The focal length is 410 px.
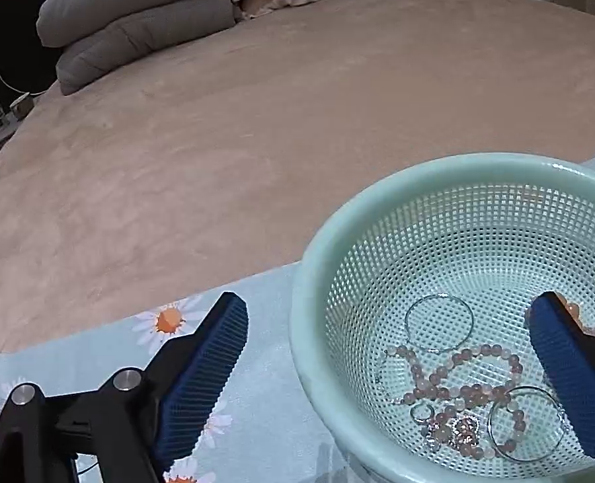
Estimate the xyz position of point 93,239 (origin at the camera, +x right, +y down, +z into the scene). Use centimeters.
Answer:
(-23.1, 0.5, 41.7)

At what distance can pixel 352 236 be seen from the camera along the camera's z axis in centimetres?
22.2

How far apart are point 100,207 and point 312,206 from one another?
283 mm

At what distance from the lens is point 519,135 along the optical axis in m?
0.356

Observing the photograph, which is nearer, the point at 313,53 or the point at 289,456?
the point at 289,456

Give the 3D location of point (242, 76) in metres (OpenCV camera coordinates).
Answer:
(-0.104, -0.281, 0.668)

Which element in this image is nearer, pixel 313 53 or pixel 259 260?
pixel 259 260

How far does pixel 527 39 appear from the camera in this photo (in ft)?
1.771

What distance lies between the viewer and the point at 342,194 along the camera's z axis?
354 millimetres

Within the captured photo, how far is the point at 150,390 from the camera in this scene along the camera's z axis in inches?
3.39

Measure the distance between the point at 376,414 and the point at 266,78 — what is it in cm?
55.8

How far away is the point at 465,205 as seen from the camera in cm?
24.8

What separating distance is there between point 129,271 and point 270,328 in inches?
6.51

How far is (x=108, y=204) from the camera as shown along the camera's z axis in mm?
461

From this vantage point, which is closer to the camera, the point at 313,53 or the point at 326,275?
the point at 326,275

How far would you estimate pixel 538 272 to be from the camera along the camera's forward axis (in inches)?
9.57

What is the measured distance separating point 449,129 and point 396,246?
0.208 meters

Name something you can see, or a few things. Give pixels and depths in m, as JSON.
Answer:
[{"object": "mint basket", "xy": [322, 261], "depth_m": 0.203}]
